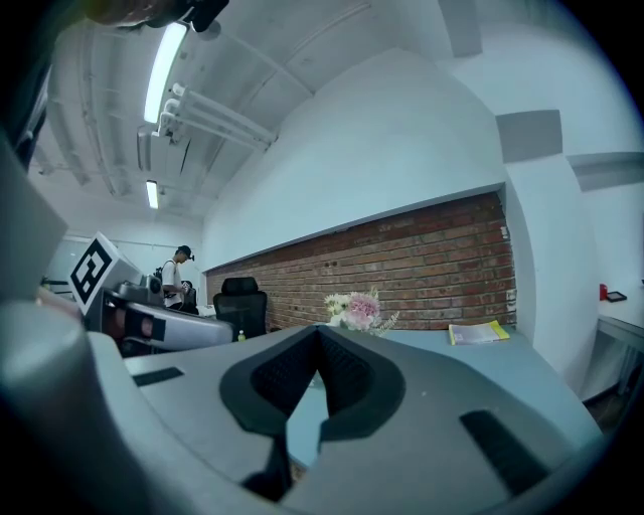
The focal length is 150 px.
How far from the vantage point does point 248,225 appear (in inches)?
71.12

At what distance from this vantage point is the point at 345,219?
3.018ft

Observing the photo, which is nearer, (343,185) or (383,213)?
(383,213)

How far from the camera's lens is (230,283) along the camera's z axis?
1355 mm

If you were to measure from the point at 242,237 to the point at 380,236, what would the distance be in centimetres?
172.9

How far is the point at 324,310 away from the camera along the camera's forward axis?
112.5cm

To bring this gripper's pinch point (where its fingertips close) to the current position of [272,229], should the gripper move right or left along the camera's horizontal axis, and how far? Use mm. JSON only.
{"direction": "left", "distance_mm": 453}

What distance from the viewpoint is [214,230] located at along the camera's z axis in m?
2.979

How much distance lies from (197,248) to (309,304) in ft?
14.127

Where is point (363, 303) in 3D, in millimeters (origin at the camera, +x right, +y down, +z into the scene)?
(101, 116, 330)

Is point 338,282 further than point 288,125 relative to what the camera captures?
No

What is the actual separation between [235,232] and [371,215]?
1969 millimetres

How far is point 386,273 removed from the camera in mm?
863

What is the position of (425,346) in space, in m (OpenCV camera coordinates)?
(0.464, 0.414, 0.526)

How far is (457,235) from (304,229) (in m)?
0.982

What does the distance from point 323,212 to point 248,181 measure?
1638mm

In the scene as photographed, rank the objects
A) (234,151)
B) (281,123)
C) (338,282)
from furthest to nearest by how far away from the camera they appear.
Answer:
1. (234,151)
2. (281,123)
3. (338,282)

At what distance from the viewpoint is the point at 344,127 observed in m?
0.970

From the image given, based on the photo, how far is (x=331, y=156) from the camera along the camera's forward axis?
1.032 m

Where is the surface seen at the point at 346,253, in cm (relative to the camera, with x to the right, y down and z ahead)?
(19.0, 1.0, 105.2)

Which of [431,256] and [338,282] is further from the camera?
[338,282]

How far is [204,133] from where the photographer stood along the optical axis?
1617 mm

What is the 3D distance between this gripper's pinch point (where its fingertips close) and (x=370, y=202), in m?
0.845

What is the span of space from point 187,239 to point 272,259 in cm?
388.7

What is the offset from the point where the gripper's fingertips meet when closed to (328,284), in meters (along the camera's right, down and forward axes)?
(0.075, 0.186, 1.020)

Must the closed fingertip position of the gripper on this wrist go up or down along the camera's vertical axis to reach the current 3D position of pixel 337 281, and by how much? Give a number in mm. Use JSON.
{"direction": "down", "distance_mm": 154}

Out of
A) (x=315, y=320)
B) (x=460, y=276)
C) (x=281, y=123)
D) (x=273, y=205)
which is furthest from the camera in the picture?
(x=281, y=123)
